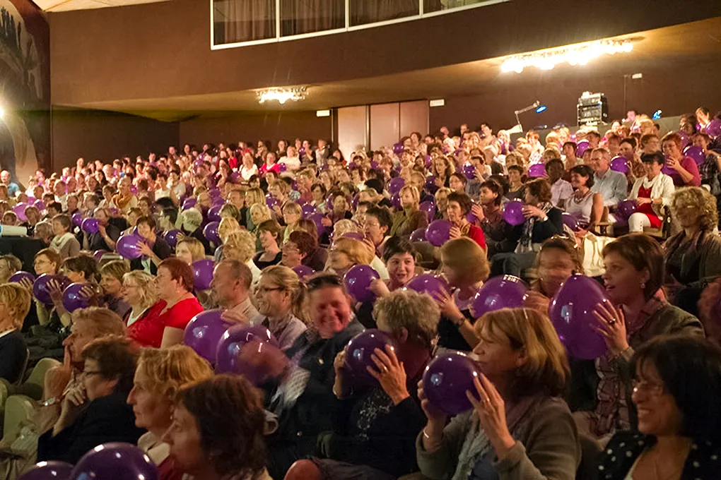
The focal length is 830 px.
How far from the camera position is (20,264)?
6395mm

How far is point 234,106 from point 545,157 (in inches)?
363

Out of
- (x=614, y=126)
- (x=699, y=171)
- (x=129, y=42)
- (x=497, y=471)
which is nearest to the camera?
(x=497, y=471)

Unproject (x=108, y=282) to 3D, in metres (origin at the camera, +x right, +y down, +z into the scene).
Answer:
(-1.54, 0.26, 5.09)

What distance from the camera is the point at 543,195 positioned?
5.26 m

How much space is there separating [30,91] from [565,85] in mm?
9575

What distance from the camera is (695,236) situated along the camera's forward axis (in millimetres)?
3652

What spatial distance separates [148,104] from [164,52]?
123 cm

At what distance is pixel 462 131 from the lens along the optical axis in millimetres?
12023

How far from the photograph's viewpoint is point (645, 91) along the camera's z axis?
12.3 metres

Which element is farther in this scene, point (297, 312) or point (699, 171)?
point (699, 171)

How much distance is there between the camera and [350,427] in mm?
2701

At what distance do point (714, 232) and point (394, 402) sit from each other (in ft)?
6.48

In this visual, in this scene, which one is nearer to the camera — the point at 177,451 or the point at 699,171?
the point at 177,451

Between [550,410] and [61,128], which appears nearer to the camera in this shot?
[550,410]

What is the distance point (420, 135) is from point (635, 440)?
11.6 m

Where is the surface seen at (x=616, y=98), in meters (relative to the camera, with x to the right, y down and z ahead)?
(3.89, -2.15, 12.63)

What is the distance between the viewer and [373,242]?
5824 millimetres

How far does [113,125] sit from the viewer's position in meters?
17.7

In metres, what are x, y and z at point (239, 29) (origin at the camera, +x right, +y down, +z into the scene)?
(-2.00, -3.50, 13.80)

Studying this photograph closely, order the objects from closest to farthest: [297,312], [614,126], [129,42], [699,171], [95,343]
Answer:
1. [95,343]
2. [297,312]
3. [699,171]
4. [614,126]
5. [129,42]

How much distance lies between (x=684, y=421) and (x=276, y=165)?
10.5 meters

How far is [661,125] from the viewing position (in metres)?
10.6
